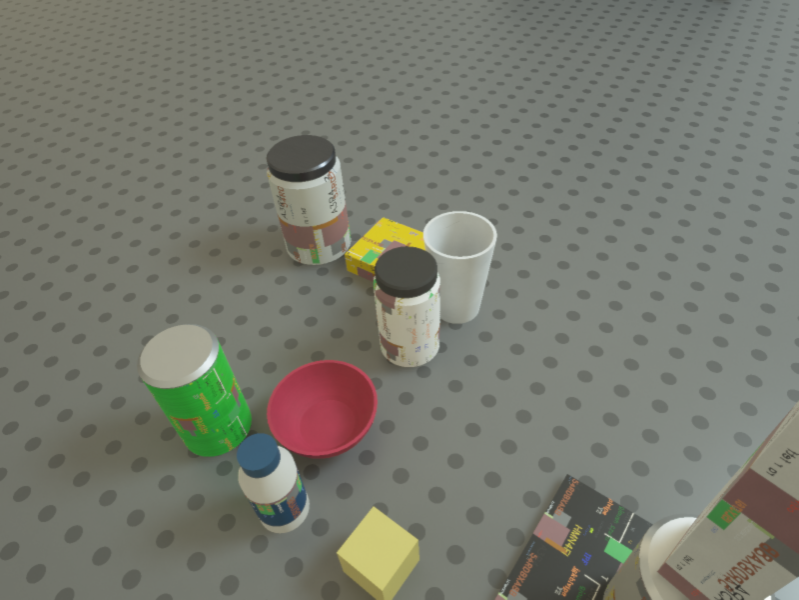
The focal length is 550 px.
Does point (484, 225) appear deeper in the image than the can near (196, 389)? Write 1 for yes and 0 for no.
1
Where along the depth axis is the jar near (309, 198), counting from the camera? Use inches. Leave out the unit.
24.3
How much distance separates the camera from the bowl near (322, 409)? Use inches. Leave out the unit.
21.6
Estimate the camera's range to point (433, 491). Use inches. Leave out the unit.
19.3
